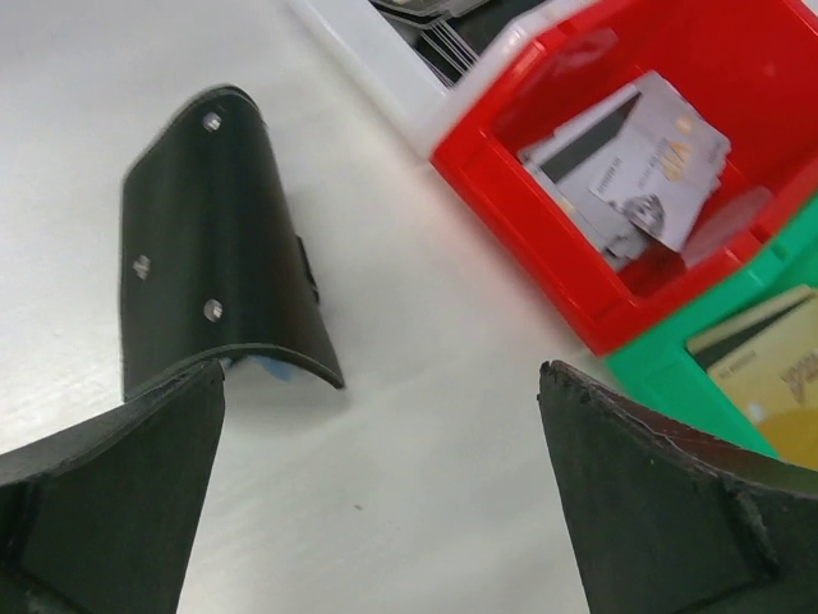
Looking down the gripper's axis, how far ahead of the tips is the gold card @ x=804, y=377? No need to be exact.
about 6 centimetres

Based on this wrist cam shot, is the gold card @ x=804, y=377 left of where the TCP is now? Write 1 for yes and 0 for no.
0

